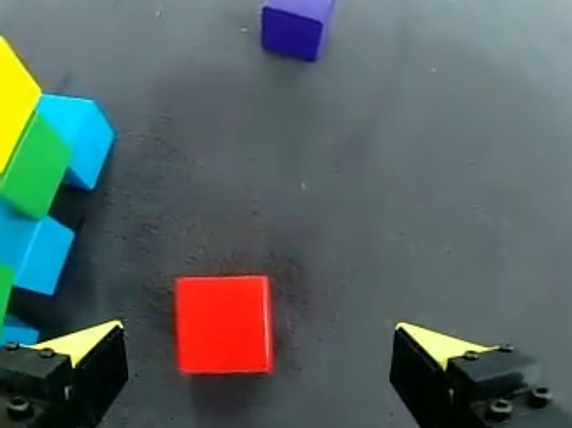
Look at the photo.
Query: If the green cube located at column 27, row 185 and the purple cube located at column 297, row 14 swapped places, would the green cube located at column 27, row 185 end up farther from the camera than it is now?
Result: yes
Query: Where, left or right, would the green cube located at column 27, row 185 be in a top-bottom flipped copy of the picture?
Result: left
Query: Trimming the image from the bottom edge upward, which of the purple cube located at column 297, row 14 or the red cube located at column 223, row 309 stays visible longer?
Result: the purple cube
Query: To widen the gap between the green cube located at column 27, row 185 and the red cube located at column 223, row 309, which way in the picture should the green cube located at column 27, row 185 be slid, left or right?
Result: left
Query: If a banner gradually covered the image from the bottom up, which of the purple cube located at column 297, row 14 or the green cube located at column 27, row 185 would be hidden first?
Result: the green cube
